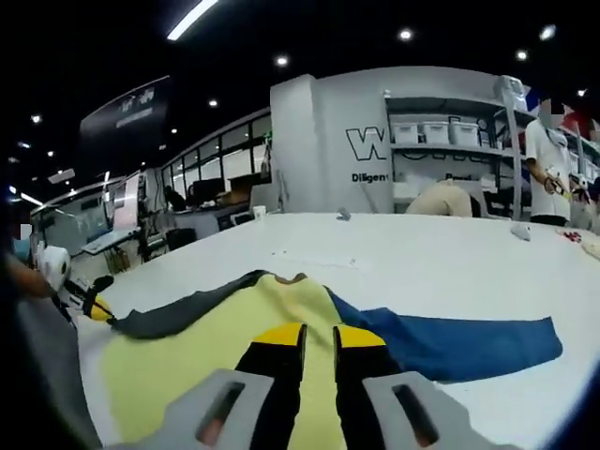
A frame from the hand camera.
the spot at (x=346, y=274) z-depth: 41 centimeters
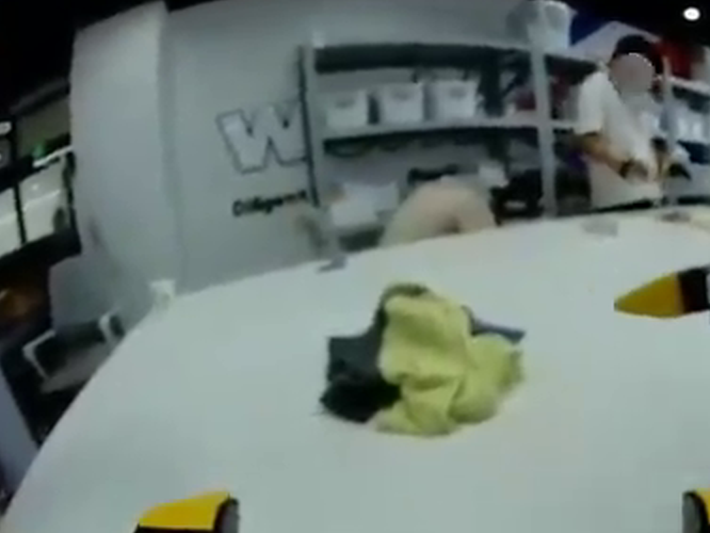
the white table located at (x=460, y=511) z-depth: 23 centimeters
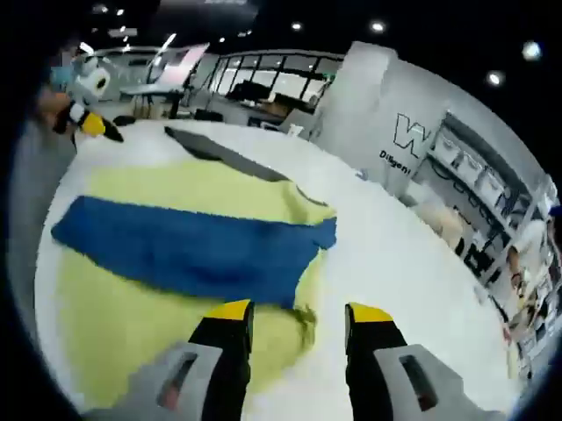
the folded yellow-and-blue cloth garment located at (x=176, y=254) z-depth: 14 centimeters
